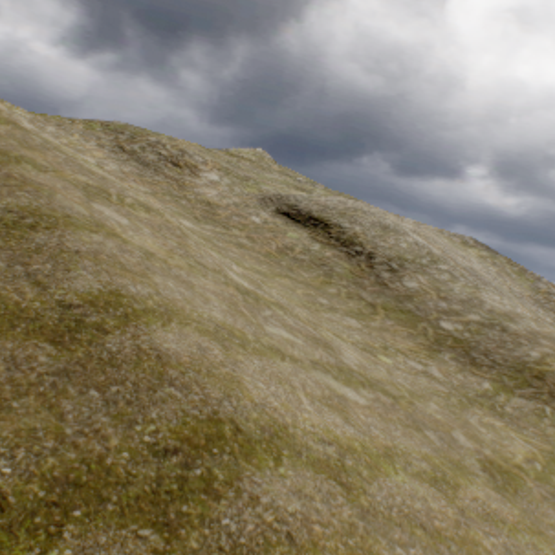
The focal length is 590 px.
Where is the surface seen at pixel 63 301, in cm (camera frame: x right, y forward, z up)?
(-332, 926, -33)

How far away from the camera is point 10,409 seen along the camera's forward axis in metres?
7.17

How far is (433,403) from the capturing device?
1701cm

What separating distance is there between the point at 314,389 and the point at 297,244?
19.2 meters

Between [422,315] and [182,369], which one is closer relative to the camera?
[182,369]

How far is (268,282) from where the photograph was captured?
22.6 meters

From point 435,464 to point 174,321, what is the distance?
602 cm

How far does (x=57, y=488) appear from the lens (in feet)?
21.2

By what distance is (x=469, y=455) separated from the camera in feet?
47.5

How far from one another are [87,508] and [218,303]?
6.81 metres

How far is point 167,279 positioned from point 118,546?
646cm

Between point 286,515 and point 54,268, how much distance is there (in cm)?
563

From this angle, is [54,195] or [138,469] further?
[54,195]

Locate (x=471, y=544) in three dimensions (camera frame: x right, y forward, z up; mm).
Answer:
(3026, 9530, -4092)

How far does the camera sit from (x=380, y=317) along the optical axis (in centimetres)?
2465

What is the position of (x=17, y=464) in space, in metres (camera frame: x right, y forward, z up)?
(-2.76, 6.56, -1.95)

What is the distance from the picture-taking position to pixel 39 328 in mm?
8526

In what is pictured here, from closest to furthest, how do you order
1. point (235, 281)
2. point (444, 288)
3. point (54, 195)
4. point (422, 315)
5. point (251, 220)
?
point (54, 195) → point (235, 281) → point (422, 315) → point (444, 288) → point (251, 220)

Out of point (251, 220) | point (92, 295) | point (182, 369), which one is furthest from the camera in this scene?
point (251, 220)

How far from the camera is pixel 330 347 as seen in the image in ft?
52.5

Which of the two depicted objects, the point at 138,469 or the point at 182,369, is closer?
the point at 138,469

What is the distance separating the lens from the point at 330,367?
14.3 m

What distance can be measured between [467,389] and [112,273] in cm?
1421
